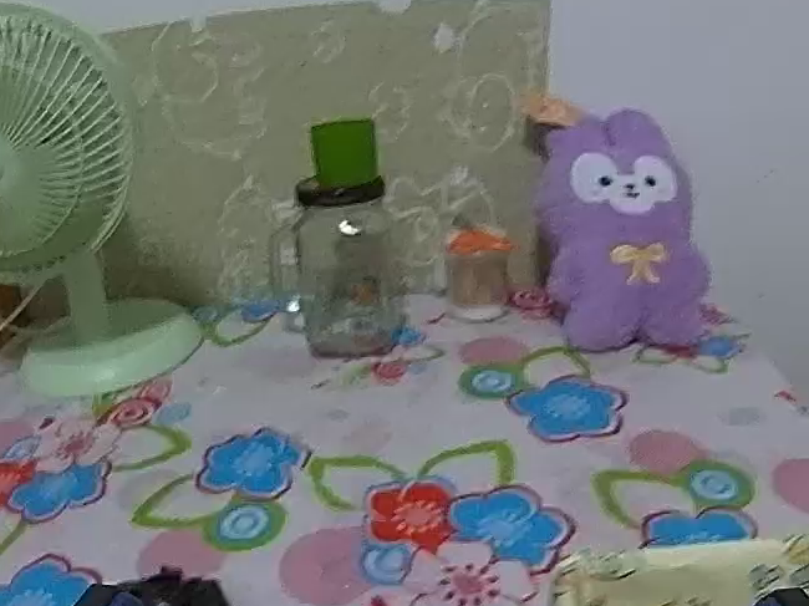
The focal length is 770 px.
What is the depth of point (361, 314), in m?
0.607
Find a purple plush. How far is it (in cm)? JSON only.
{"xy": [619, 232], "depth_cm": 60.0}
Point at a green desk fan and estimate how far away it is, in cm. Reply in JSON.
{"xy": [15, 199], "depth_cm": 47.0}
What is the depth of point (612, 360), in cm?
59.9
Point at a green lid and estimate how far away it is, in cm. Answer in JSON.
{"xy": [344, 153], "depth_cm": 55.9}
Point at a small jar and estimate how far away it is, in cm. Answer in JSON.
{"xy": [476, 274], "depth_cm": 65.6}
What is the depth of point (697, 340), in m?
0.615
